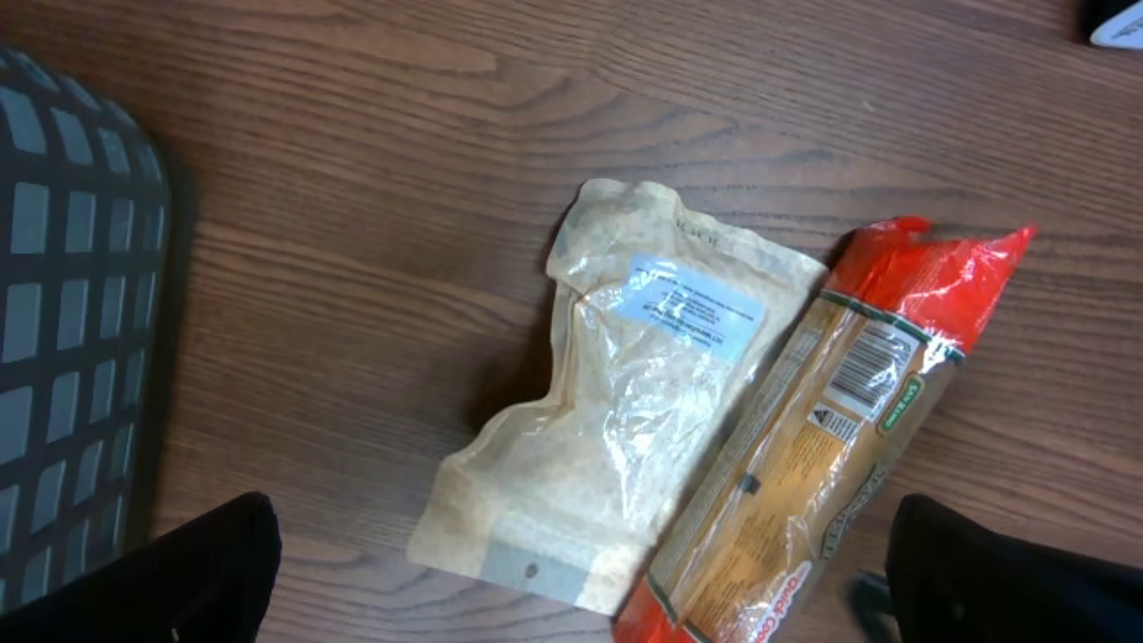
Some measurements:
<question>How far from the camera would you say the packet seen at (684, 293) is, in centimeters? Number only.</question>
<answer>28.6</answer>
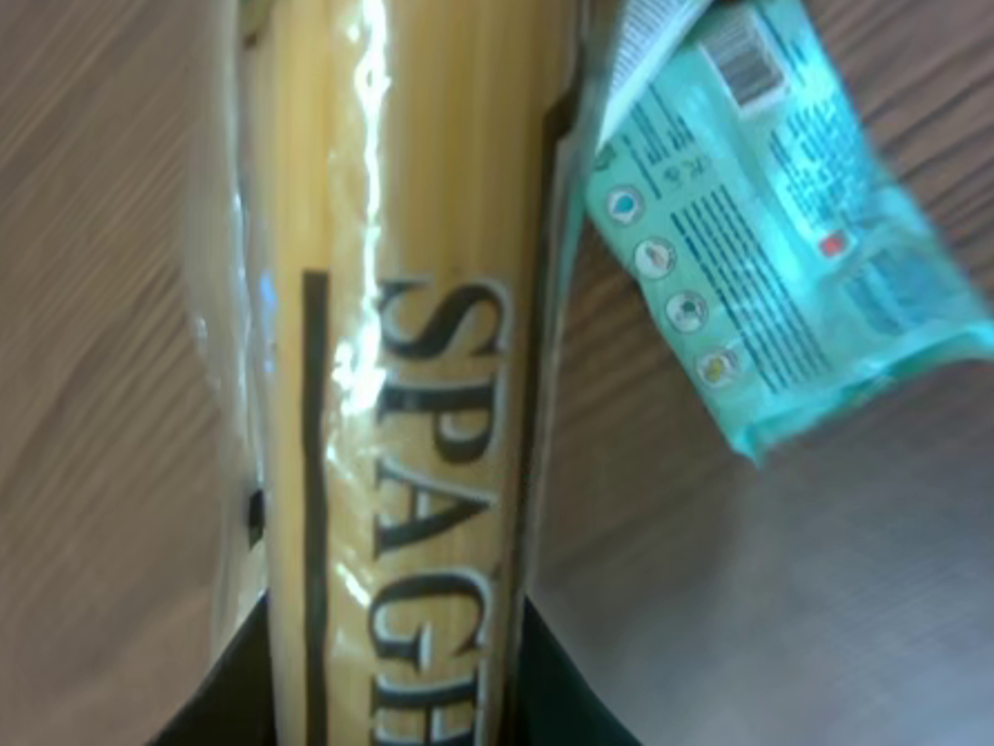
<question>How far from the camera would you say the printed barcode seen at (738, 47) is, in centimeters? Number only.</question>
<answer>21.3</answer>
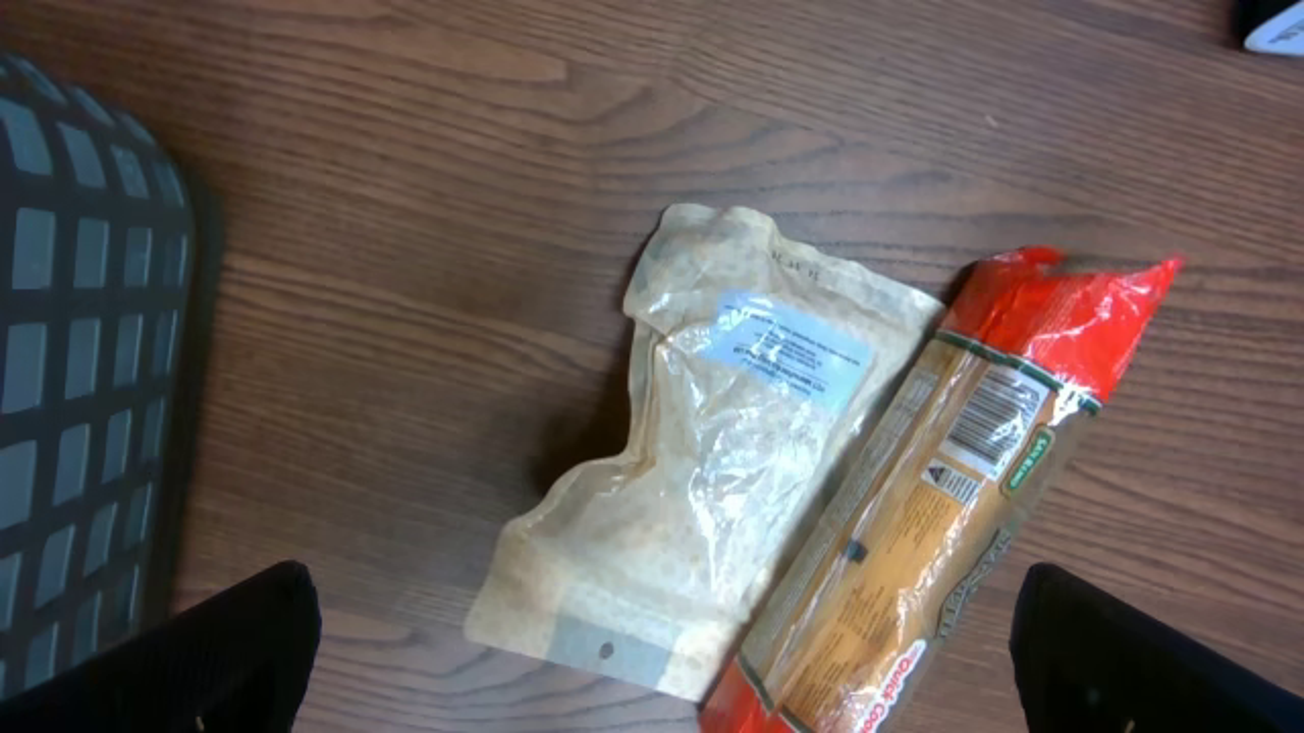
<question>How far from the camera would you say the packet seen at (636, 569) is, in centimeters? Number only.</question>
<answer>29.1</answer>
